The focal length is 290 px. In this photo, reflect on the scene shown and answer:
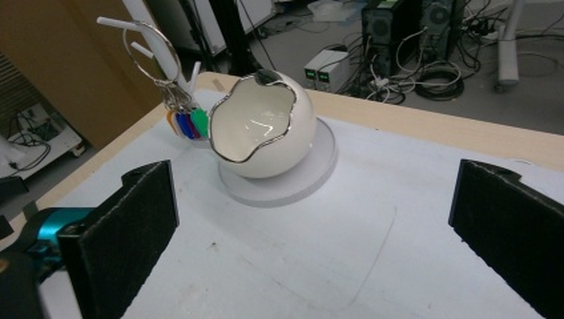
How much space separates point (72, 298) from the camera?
333mm

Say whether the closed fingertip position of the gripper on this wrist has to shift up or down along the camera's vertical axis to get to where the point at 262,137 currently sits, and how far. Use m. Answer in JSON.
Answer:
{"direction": "up", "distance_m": 0.039}

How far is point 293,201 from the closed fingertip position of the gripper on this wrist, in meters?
0.24

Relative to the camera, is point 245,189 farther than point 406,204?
Yes

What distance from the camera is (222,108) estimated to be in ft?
1.24

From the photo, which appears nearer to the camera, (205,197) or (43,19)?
(205,197)

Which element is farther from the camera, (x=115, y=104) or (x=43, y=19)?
(x=115, y=104)

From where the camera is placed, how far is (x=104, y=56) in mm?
1601

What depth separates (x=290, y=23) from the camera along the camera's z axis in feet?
7.94

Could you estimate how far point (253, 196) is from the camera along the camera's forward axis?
0.36m

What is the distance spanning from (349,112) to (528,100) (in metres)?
1.22

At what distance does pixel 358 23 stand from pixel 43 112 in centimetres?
224.1

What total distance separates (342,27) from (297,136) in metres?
2.13

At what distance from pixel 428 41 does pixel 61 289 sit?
169.6 cm

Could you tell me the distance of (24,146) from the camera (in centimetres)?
181.6

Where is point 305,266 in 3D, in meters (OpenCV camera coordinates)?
(0.024, 0.108, 0.293)

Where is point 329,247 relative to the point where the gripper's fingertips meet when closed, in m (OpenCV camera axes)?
(0.041, 0.083, 0.188)

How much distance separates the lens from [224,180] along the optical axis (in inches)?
15.22

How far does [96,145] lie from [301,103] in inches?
72.15

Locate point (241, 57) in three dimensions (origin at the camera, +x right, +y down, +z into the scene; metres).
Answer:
(-0.198, -0.503, 1.421)

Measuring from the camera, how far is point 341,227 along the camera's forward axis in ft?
1.02

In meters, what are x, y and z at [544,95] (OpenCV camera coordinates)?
(1.119, -0.276, 1.220)

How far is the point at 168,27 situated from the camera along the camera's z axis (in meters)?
2.21

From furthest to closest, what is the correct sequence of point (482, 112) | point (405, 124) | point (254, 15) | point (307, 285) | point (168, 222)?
1. point (254, 15)
2. point (482, 112)
3. point (405, 124)
4. point (307, 285)
5. point (168, 222)

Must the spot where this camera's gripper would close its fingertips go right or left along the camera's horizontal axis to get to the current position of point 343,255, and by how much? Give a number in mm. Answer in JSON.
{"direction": "right", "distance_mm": 54}

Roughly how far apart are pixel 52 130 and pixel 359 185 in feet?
7.04

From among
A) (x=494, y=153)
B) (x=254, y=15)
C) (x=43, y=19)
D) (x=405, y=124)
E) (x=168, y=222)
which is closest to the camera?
(x=168, y=222)
